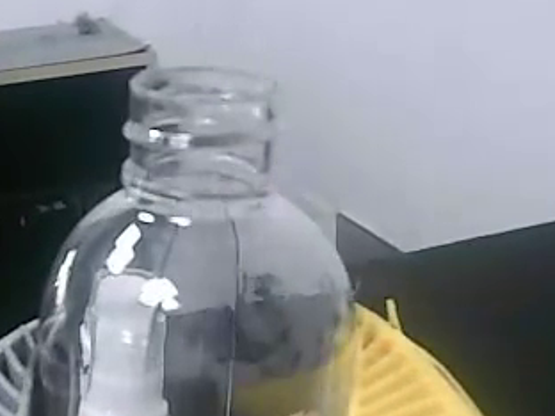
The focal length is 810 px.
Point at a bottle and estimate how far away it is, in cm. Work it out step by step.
Position in the image: (196, 322)
Opposite edges: (40, 344), (351, 344)
Apparent size = 351 - 40 = 311 px
Real size: about 4.1 cm
Distance from the camera = focal length * real size / apparent size = 810 * 4.1 / 311 = 10.7 cm
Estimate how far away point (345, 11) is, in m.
1.41
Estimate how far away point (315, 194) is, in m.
1.68
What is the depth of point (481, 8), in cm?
108.1
